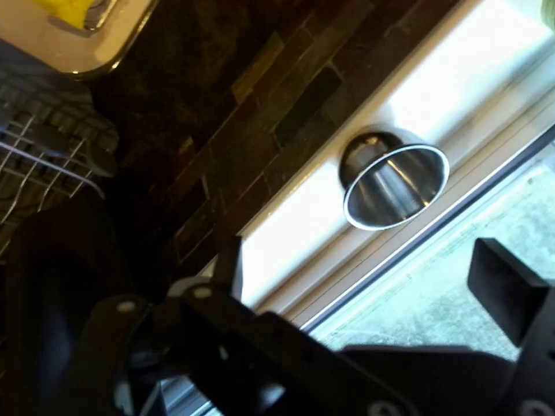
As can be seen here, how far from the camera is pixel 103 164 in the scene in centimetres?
50.2

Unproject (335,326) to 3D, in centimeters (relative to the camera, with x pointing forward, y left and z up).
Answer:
(50.1, -6.9, -14.0)

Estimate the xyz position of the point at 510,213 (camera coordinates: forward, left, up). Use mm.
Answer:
(415, -228, -5)

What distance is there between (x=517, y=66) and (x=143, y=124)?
47.2cm

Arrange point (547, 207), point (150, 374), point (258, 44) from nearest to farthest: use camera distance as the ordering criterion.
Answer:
point (150, 374) < point (547, 207) < point (258, 44)

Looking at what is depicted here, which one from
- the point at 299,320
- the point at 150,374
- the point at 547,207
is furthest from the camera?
the point at 299,320

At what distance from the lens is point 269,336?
0.296 ft

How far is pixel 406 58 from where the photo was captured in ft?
1.13

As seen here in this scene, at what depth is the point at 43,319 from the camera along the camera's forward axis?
445mm

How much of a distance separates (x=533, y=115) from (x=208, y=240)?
358 millimetres

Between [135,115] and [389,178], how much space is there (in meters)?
0.39

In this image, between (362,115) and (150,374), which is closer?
(150,374)

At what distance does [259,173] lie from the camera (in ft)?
1.58

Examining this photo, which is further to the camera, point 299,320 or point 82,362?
point 299,320

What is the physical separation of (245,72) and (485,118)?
0.34 meters

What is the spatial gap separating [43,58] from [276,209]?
362mm

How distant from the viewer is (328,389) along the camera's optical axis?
73 mm

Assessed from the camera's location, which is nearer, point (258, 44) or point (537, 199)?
point (537, 199)

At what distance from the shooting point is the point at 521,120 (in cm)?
38.0

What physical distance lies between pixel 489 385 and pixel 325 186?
32.3cm

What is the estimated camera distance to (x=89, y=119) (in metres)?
0.56

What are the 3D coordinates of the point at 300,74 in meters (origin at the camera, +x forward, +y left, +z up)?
(0.493, -0.027, 0.155)

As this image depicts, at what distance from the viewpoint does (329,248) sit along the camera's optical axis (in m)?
0.47
